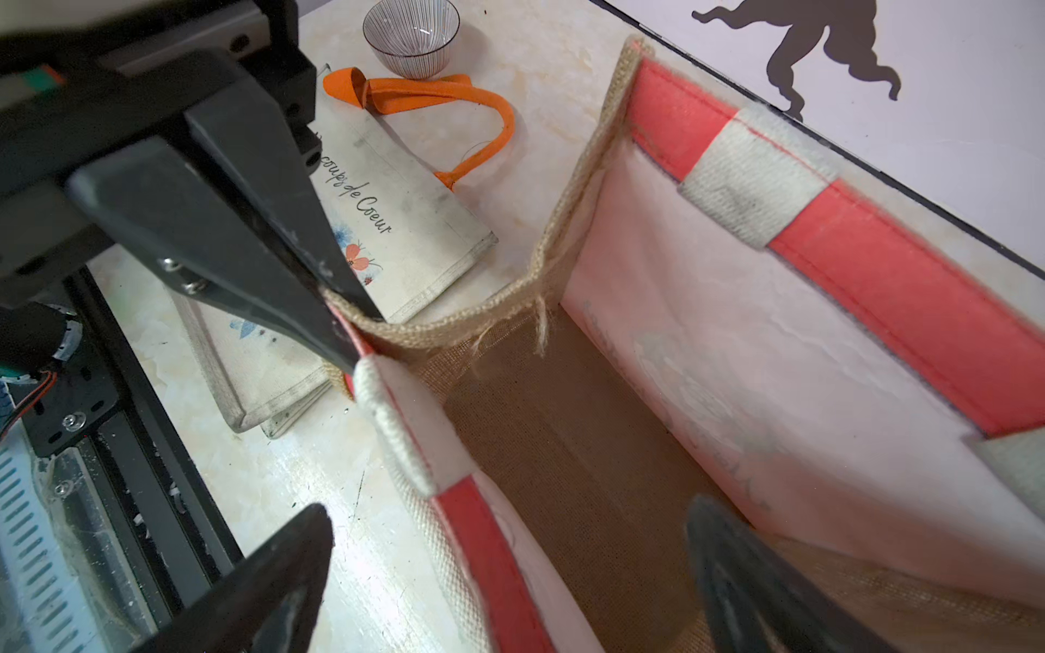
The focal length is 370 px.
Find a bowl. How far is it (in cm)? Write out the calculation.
Pixel: (408, 28)
Edges: (366, 39), (453, 39)
Span in the image = 453 − 366 = 87 px
Physical span ≈ 10.4 cm
Depth = focal length × physical span / span in the image = 370 × 10.4 / 87 = 44.2 cm
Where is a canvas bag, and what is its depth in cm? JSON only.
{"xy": [560, 429], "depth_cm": 32.2}
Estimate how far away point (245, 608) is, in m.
0.07
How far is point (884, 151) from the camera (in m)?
0.44
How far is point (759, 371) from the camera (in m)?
0.20
